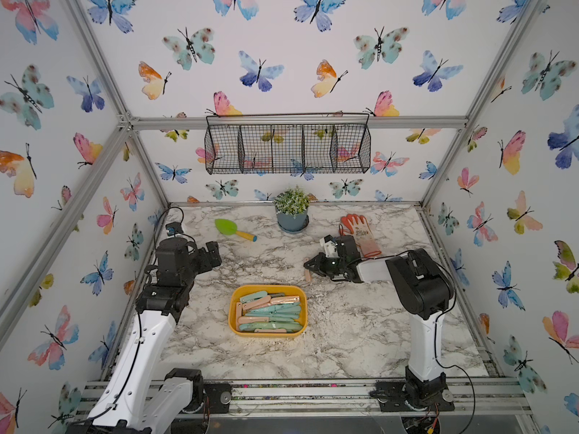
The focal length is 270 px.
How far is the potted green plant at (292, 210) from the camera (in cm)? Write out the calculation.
Real size ≈ 12.3 cm
Edges: (275, 212), (308, 207)
Size in the image = √((308 − 275)² + (212 − 207)²) = 33 px
Depth = focal length × real size ÷ size in the image = 270 × 12.3 ÷ 33 = 100.6 cm
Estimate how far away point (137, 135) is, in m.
0.985
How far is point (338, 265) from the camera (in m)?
0.896
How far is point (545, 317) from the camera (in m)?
0.696
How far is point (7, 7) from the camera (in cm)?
57.4
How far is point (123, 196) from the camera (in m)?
0.976
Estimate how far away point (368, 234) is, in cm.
111.1
